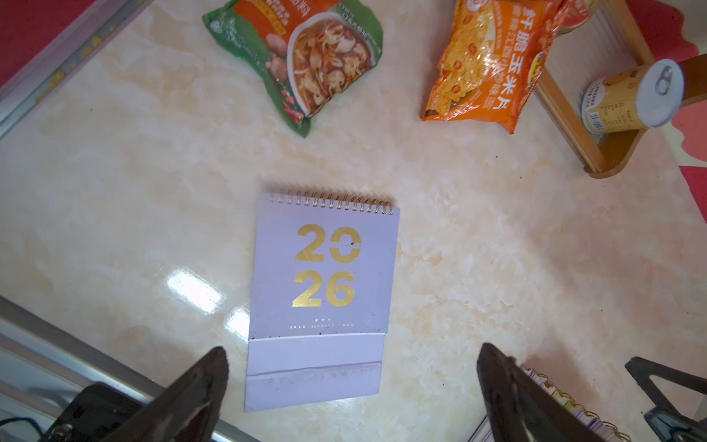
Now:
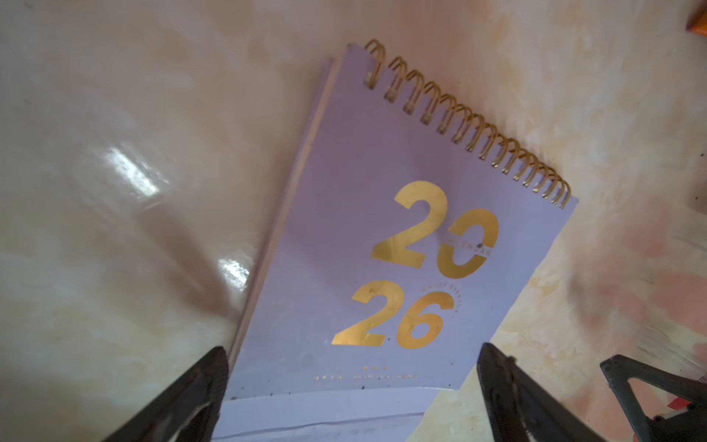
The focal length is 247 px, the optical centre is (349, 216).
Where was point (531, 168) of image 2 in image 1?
[360, 203]
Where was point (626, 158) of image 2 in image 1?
[434, 177]
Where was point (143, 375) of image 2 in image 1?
[216, 338]
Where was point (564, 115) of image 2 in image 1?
[376, 175]
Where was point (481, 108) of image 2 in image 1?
[328, 188]
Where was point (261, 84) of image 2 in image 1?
[239, 211]
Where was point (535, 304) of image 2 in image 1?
[431, 272]
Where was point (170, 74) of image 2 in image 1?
[212, 218]
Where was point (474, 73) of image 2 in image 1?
[318, 178]
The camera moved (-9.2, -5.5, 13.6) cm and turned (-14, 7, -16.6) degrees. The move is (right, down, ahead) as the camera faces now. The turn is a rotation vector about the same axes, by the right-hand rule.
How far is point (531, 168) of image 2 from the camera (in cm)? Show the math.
Same point in image 1: (360, 203)
Lens distortion: small
Corrected for the turn = (360, 203) rotated by (14, -7, 16.6) degrees = (342, 141)
Parallax in x = 342 - 531 = -189 px
Pixels from centre = 342 - 349 = -7 px
Depth = (focal length * move right - pixels from centre * move ahead) / parallax = (247 * (-9.2) - (-7) * 13.6) / (-189) = (-2272.4 - (-95.2)) / (-189) = -2177.2 / (-189) = 11.5 cm
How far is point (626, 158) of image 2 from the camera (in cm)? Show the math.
Same point in image 1: (434, 177)
Lens distortion: small
Corrected for the turn = (434, 177) rotated by (14, -7, 16.6) degrees = (422, 138)
Parallax in x = 422 - 626 = -204 px
Pixels from centre = 422 - 349 = 73 px
Depth = (focal length * move right - pixels from centre * move ahead) / parallax = (247 * (-9.2) - 73 * 13.6) / (-204) = (-2272.4 - 992.8) / (-204) = -3265.2 / (-204) = 16.0 cm
